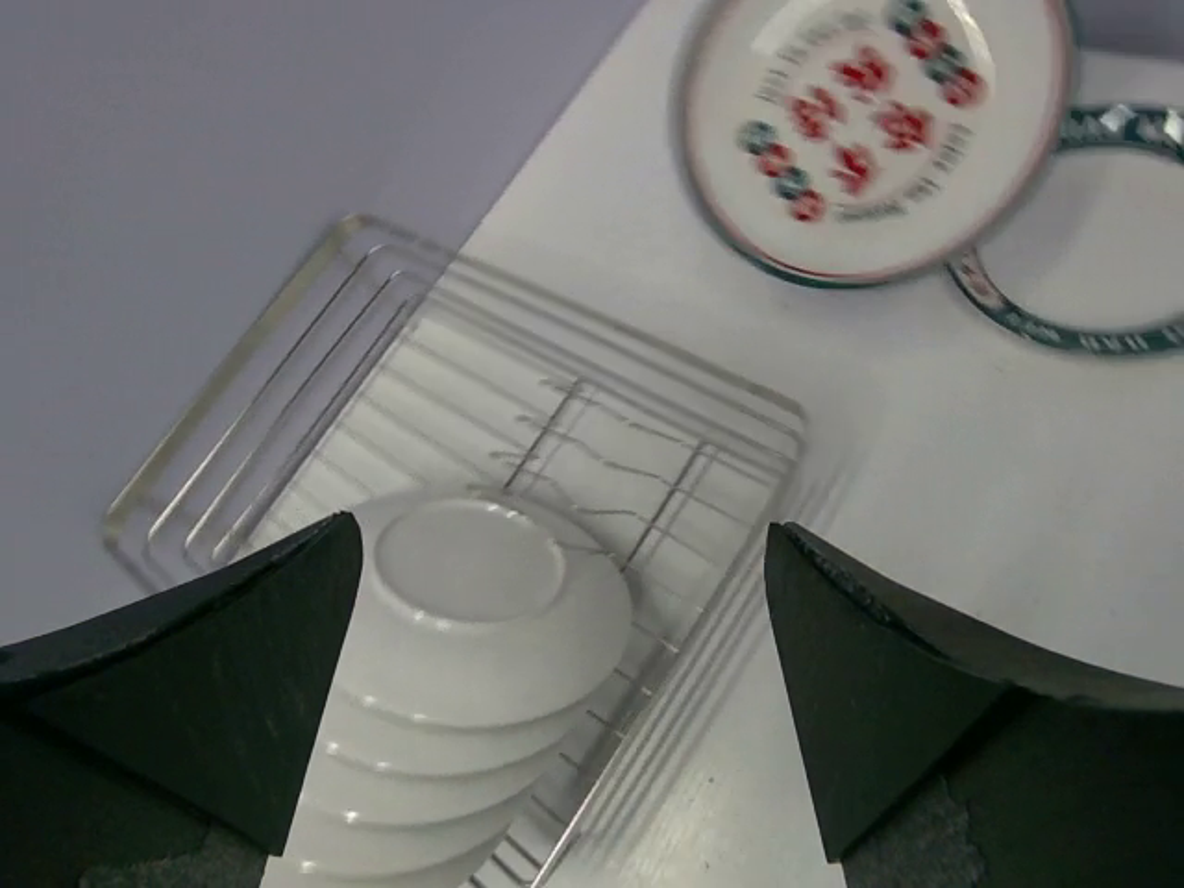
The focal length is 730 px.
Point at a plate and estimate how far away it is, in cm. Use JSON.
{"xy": [857, 137], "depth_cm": 39.4}
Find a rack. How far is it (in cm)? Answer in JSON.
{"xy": [404, 365], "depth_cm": 62.6}
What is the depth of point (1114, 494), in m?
0.422
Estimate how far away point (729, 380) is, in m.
0.524
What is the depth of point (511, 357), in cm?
59.8
